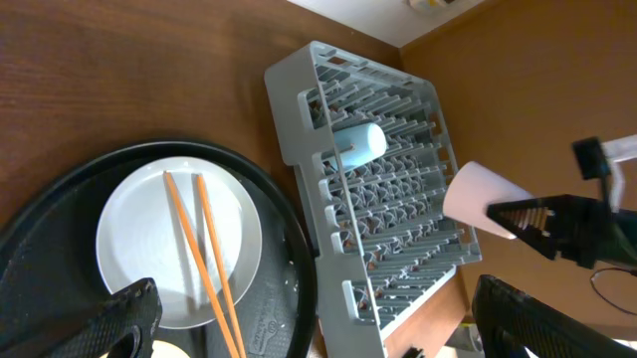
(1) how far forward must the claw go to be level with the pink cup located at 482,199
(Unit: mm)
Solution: 265 mm
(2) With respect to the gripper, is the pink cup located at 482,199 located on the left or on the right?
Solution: right
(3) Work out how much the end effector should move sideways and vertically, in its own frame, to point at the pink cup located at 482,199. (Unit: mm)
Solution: right by 195 mm, then down by 118 mm
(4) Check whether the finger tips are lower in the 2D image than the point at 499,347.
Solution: no
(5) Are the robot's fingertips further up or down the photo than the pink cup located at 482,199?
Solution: down
